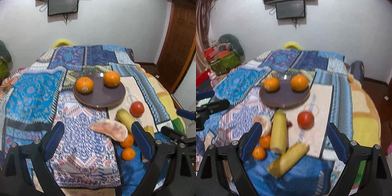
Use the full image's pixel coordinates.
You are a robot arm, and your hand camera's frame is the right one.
The dark round plate near (x=284, y=96) sits thirty-four centimetres from the camera.
Of the red tomato near (x=305, y=120) and pixel (x=366, y=110), the lower depth value goes to the red tomato near (x=305, y=120).
The range from the camera to pixel (x=314, y=73) is forty-seven centimetres.
Of pixel (x=304, y=52) and the pale pink citrus segment near (x=264, y=123), the camera is farther from pixel (x=304, y=52).
